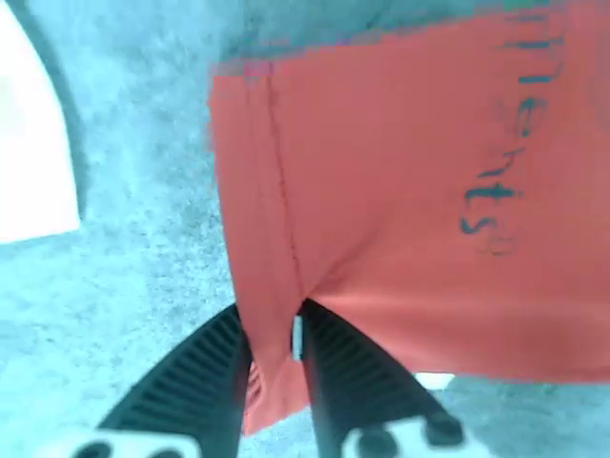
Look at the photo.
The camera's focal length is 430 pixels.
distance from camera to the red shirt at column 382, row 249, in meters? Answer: about 0.142 m
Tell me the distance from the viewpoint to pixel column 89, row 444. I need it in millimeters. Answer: about 72 mm
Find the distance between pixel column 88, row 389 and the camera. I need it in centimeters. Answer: about 18.4 cm
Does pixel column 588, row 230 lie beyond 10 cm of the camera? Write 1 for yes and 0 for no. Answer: 1
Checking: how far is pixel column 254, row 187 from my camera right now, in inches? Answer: about 5.2 in
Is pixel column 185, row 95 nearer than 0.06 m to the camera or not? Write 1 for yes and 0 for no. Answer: 0
